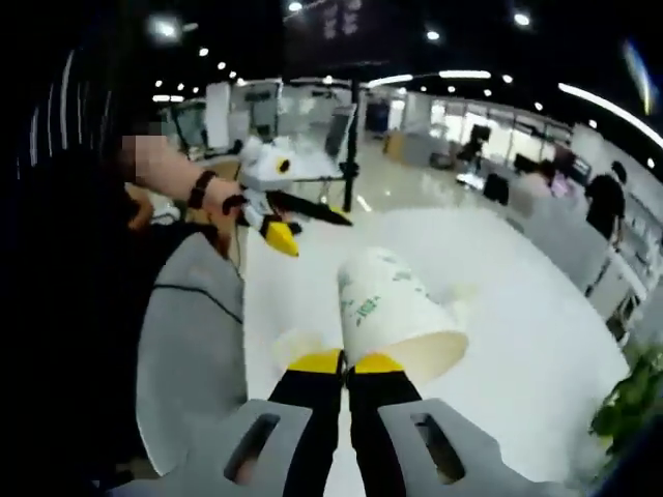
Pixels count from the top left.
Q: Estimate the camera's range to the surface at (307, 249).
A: About 602 mm
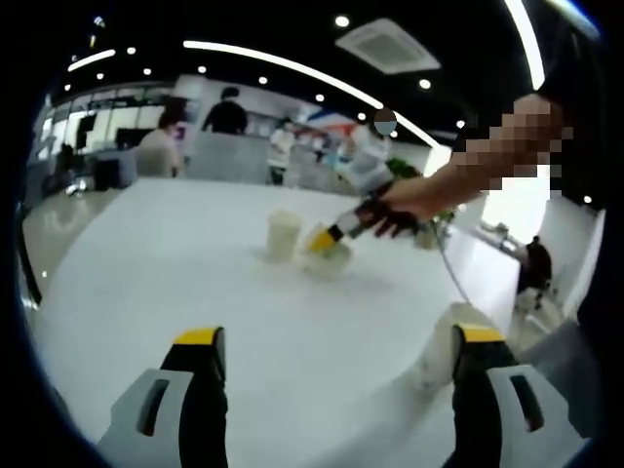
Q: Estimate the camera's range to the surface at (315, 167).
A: About 2813 mm
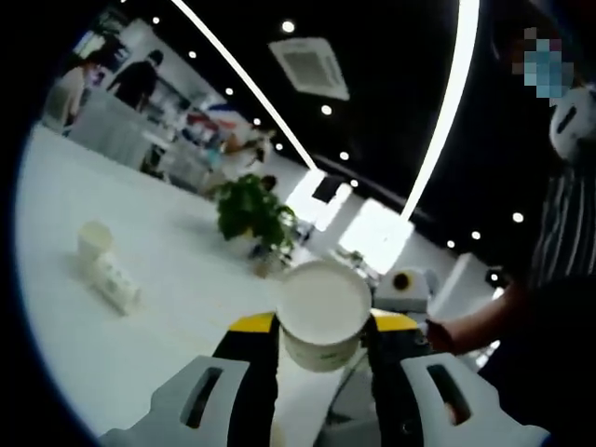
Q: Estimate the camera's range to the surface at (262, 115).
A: About 4888 mm
